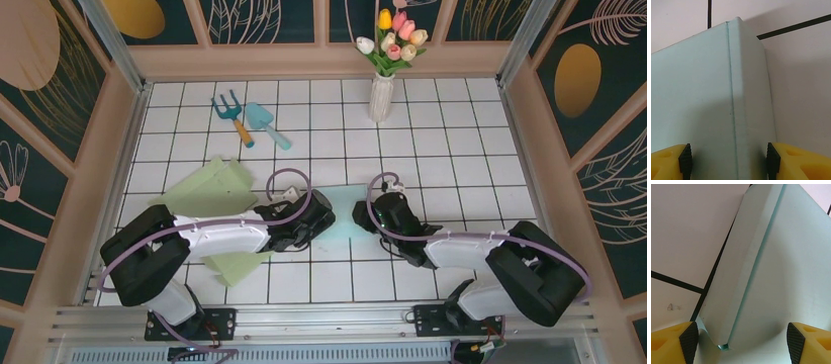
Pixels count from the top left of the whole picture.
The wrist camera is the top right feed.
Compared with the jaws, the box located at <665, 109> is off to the left.
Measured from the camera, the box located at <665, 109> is 112 mm away.
